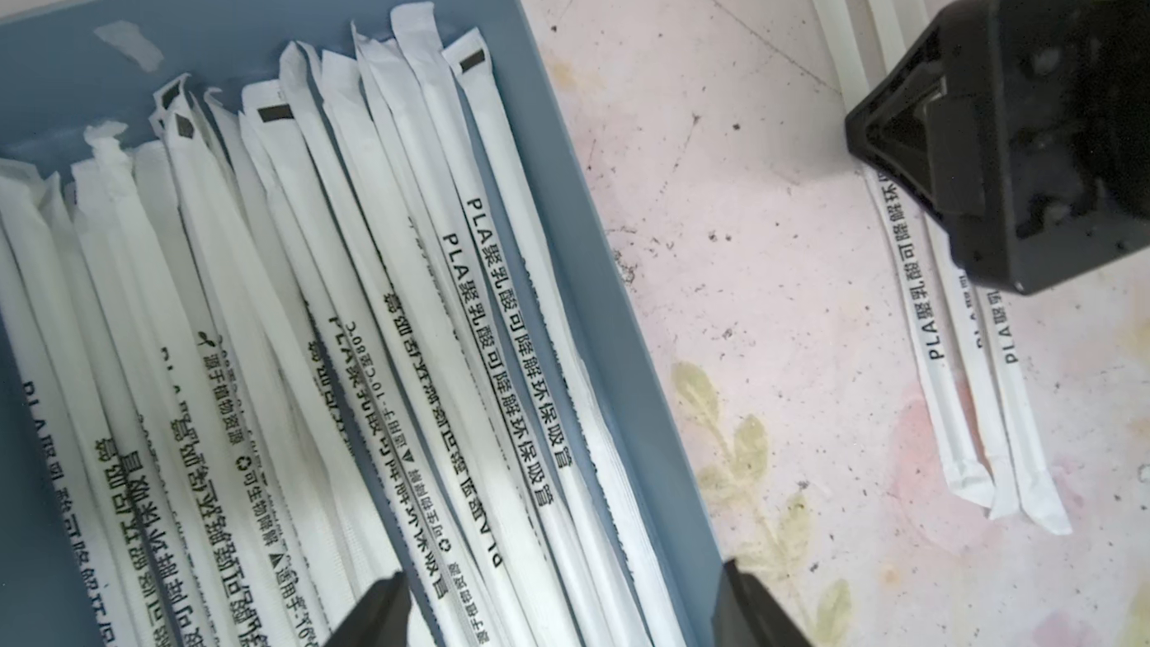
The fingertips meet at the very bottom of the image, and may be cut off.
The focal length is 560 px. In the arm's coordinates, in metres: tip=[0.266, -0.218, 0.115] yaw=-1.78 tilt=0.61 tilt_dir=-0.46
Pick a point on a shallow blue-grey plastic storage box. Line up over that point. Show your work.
Shallow blue-grey plastic storage box: at (7, 87)
Where the gripper would land: (523, 501)
Error right in the picture ≈ -0.144 m
Error up in the picture ≈ 0.111 m
Picture right, in the arm's axes = (cos(yaw), sin(yaw)) = (cos(-1.78), sin(-1.78)) = (-0.208, -0.978)
Picture up, in the arm's axes = (-sin(yaw), cos(yaw)) = (0.978, -0.208)
Move = error right * picture right + error up * picture up = -0.144 * (-0.208, -0.978) + 0.111 * (0.978, -0.208) = (0.139, 0.118) m
New position = tip + move = (0.266, -0.218) + (0.139, 0.118) = (0.405, -0.100) m
Length of the move = sqrt(0.139^2 + 0.118^2) = 0.182 m
Already lined up (within 0.02 m)? 0.182 >= 0.02, so no
